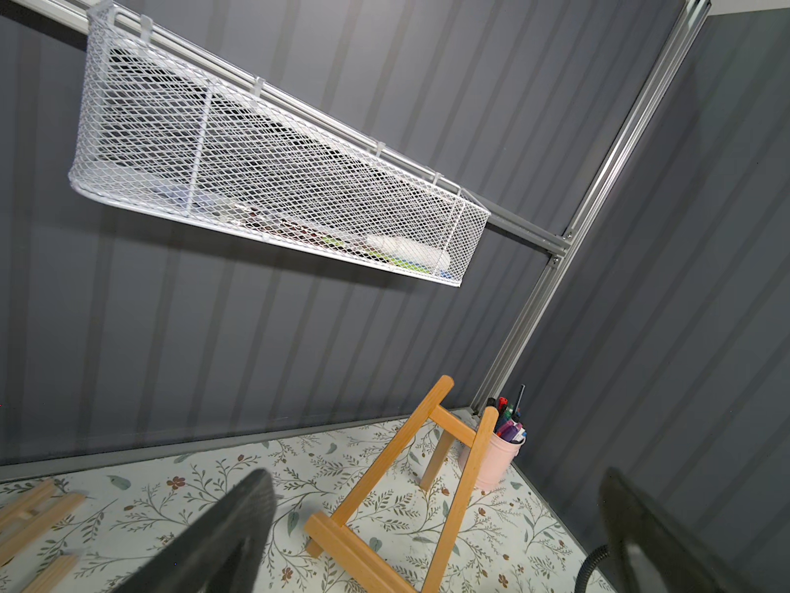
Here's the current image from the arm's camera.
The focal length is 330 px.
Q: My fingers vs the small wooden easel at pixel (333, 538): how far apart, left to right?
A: For the small wooden easel at pixel (333, 538): 12.0 centimetres to the left.
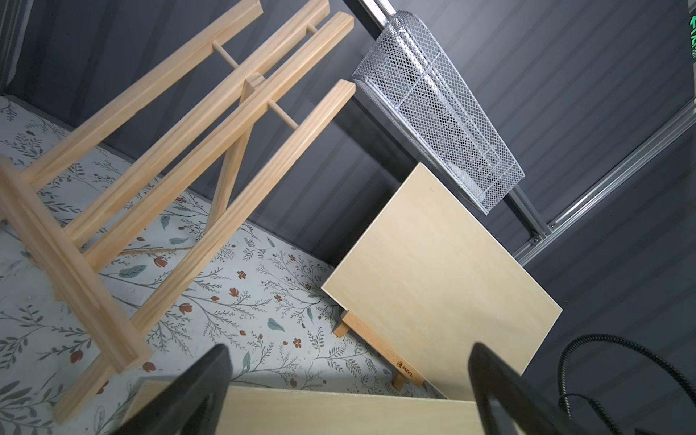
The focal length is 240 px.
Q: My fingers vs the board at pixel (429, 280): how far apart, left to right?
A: For the board at pixel (429, 280): 16.0 centimetres to the right.
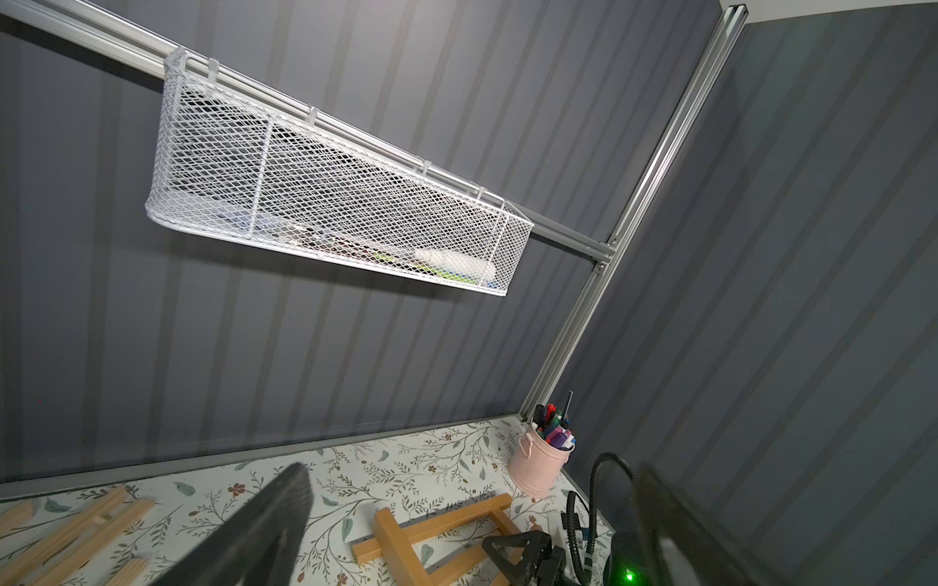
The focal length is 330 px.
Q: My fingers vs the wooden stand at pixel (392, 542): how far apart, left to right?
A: For the wooden stand at pixel (392, 542): 9.6 centimetres to the left.
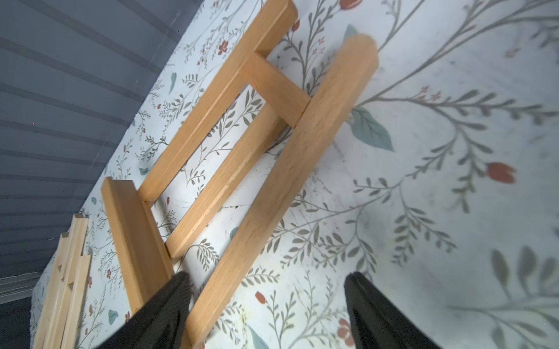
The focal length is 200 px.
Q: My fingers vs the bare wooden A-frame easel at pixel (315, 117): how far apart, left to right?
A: For the bare wooden A-frame easel at pixel (315, 117): 2.3 centimetres to the right.
